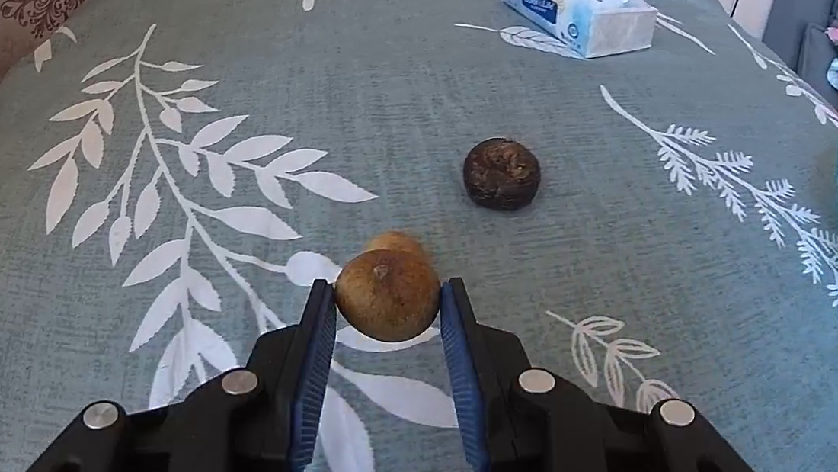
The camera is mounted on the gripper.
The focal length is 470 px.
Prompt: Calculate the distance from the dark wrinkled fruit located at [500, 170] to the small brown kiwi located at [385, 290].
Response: 12.6 cm or so.

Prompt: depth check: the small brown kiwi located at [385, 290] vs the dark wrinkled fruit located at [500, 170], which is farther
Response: The dark wrinkled fruit sits farther back.

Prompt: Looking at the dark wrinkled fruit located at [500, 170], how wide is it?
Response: Best guess: 3.9 cm.

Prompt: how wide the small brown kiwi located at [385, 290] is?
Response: Roughly 2.7 cm.

